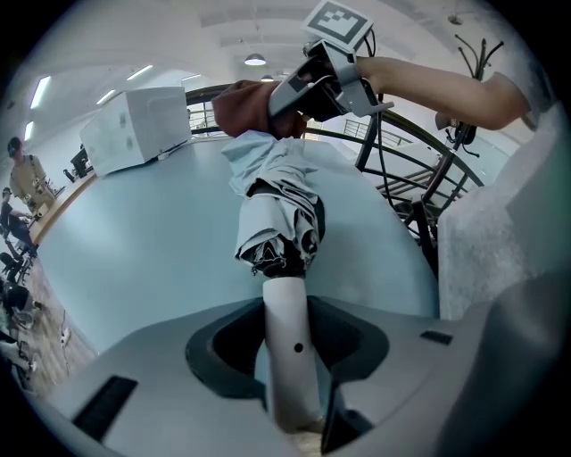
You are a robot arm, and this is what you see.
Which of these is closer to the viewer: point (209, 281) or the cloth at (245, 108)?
point (209, 281)
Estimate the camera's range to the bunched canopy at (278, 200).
10.1 centimetres
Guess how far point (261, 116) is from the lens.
15.7 centimetres
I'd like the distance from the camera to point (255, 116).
15.7 centimetres
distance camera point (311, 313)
8.4 centimetres
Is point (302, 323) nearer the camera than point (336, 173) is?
yep
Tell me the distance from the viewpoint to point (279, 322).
7.9 centimetres
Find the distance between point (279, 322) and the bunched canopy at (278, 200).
8.7 centimetres
